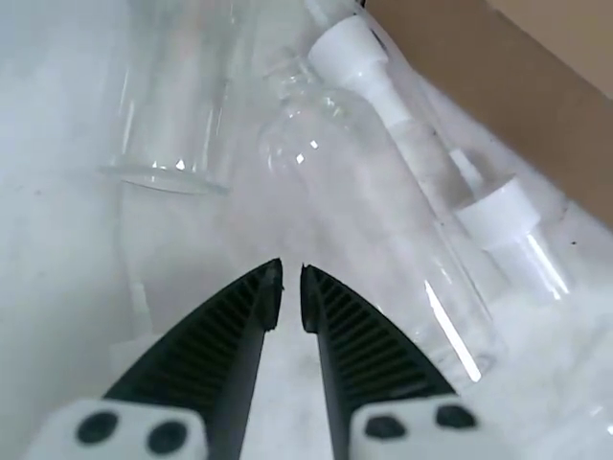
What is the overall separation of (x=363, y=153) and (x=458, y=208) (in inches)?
1.60

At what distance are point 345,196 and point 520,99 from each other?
6.5cm

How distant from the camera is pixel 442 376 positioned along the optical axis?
0.295 feet

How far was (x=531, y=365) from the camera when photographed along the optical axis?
0.510 feet

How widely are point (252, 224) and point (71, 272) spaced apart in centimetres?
6.7

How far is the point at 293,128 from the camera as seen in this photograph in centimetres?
16.5

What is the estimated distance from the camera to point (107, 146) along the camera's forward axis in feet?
0.536

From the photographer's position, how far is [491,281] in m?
0.159

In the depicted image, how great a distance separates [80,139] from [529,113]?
158mm

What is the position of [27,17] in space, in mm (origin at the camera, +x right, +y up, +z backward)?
(-113, 84, -169)

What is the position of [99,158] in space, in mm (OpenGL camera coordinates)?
(-81, 27, -163)

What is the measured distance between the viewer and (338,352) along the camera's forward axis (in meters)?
0.100

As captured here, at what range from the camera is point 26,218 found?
0.523ft

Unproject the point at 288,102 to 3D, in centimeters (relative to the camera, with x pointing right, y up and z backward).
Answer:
(-1.0, 4.9, -16.6)

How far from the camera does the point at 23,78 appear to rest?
166 millimetres

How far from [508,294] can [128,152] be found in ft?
0.493

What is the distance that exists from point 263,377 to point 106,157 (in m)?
0.100

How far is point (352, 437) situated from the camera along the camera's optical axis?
75 mm
